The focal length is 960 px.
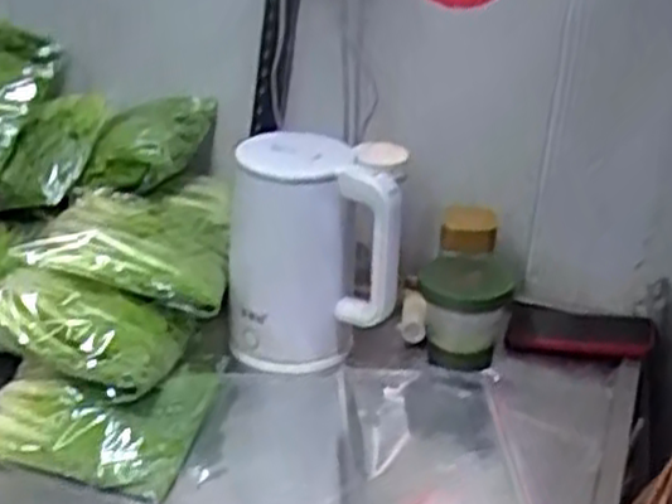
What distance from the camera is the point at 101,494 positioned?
85.2 centimetres

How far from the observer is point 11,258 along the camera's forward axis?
0.973 meters

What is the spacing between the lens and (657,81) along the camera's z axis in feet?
3.528

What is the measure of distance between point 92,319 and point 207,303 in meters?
0.131

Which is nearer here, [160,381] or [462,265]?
[160,381]

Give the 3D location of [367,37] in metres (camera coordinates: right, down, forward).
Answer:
(0.039, -0.266, 1.183)

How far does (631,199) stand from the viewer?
1.110 metres

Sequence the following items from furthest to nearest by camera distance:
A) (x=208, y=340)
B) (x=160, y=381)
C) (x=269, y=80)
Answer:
(x=269, y=80) > (x=208, y=340) > (x=160, y=381)

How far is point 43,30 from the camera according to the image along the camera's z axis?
4.262ft

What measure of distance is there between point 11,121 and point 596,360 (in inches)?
29.01

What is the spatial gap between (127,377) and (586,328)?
544 mm

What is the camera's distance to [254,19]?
1361mm

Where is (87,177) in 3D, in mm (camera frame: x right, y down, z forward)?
(-295, -89, 1127)

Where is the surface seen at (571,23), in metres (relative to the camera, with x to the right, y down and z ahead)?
(0.263, -0.255, 1.076)

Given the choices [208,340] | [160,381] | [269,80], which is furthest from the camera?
[269,80]

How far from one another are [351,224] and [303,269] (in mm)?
77

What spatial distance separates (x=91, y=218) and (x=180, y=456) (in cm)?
29.9

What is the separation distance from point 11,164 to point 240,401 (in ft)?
1.349

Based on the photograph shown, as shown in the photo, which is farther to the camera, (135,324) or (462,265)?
(462,265)

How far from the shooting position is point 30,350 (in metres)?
0.909

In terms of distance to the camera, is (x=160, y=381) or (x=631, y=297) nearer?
(x=160, y=381)

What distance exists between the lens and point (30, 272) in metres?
0.955

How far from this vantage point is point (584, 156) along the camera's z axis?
3.632 feet
